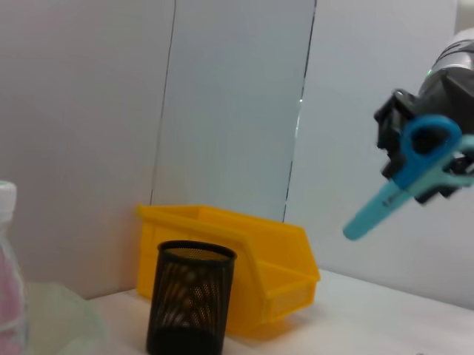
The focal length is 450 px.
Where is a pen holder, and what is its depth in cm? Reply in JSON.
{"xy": [189, 299], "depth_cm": 43.4}
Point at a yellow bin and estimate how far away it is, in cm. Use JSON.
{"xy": [252, 267], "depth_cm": 49.6}
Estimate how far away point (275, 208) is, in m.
0.949
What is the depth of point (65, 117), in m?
0.519
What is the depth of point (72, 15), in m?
0.508
